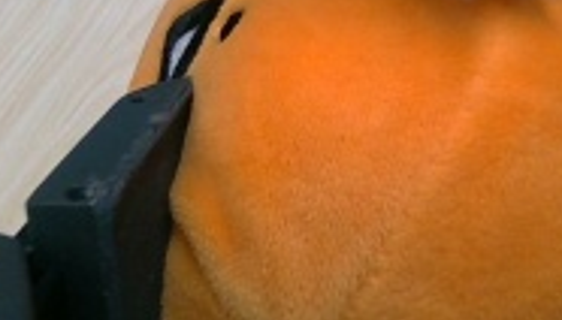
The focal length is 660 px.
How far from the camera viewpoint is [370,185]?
6.9 centimetres

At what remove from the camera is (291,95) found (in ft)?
0.247

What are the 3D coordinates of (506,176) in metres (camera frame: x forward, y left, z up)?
(0.068, -0.024, -0.002)

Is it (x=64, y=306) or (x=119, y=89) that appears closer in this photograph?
(x=64, y=306)

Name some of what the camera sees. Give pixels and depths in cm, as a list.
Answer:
- toy [421,215]: 6.7 cm

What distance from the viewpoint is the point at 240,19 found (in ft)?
0.280

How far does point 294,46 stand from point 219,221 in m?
0.022

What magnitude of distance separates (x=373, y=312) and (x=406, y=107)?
0.021m

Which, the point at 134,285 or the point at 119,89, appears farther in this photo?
the point at 119,89

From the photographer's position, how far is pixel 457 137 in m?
0.067

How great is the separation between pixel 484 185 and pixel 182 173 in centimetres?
3.8

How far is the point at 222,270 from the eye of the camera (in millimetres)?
76

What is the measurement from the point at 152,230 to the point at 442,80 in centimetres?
3.7

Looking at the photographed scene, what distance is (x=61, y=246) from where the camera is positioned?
0.228 ft

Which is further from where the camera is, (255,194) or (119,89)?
(119,89)

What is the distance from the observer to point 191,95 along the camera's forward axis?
0.291 ft

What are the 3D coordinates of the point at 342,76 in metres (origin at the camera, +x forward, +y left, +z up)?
(0.073, -0.007, 0.009)

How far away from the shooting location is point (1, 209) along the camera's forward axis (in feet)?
0.777
